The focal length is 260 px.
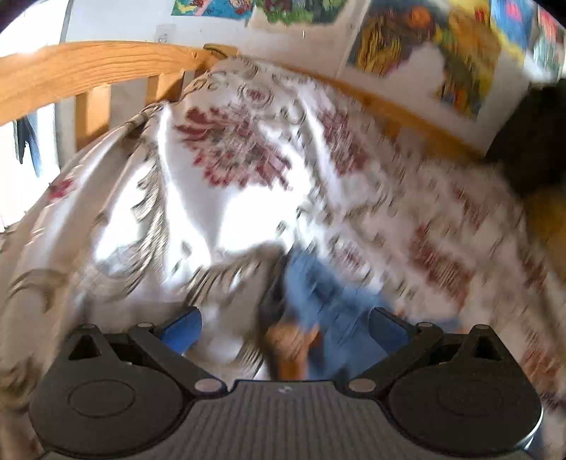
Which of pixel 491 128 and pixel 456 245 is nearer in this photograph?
pixel 456 245

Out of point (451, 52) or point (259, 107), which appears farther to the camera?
point (451, 52)

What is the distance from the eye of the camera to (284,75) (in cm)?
47.0

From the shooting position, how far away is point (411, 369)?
0.060 meters

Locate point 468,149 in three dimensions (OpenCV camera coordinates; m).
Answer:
(0.641, -0.340, 0.710)

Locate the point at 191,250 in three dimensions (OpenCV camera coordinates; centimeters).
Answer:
(-6.0, 0.3, 16.0)

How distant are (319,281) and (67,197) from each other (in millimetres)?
201

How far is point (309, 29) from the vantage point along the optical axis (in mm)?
561

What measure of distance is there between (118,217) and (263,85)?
409 millimetres

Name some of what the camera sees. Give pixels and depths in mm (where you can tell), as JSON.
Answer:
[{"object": "wooden rail", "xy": [88, 71]}, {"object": "bedspread", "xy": [230, 170], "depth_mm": 235}, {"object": "posters", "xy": [435, 28]}, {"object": "dark bag", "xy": [531, 141]}, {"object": "pants", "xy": [325, 301], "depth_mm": 212}]

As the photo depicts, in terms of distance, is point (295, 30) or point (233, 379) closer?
point (233, 379)

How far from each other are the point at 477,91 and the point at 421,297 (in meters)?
0.857

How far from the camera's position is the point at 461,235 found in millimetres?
509

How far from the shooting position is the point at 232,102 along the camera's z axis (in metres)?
0.327

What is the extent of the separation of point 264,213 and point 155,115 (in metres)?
0.149

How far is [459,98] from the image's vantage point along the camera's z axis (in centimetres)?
65.7

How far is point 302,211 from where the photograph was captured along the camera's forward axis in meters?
0.315

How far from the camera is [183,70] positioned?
1.342 ft
